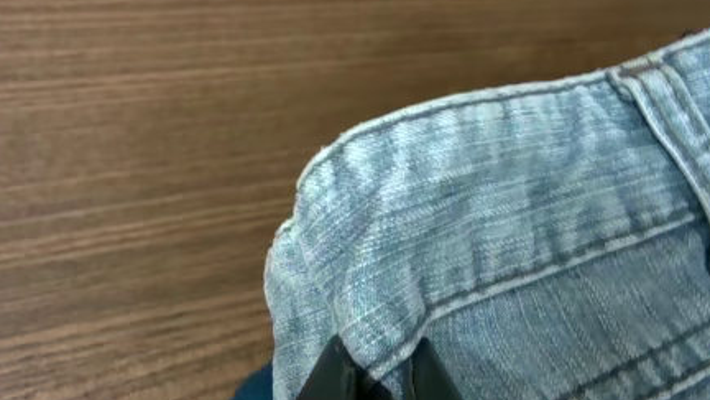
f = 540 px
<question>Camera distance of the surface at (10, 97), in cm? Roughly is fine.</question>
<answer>Roughly 15cm</answer>
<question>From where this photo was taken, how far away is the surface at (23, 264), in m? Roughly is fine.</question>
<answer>Roughly 0.13m</answer>
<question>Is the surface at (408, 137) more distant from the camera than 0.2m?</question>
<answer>No</answer>
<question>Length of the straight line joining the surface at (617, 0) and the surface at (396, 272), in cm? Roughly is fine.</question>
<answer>Roughly 23cm</answer>
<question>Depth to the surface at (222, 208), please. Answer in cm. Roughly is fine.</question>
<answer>Roughly 15cm</answer>
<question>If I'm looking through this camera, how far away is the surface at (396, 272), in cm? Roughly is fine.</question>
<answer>Roughly 9cm</answer>
